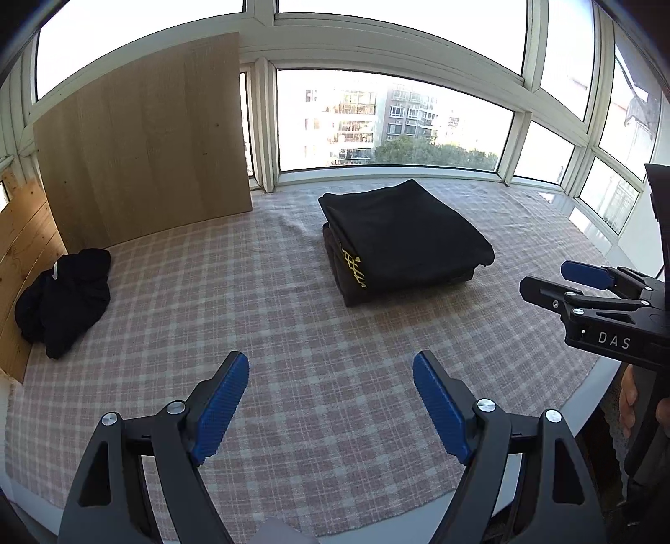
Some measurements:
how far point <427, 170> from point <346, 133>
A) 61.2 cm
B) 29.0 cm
B)
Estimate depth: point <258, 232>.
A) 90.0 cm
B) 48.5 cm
B)
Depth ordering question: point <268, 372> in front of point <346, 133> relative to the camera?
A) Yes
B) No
A)
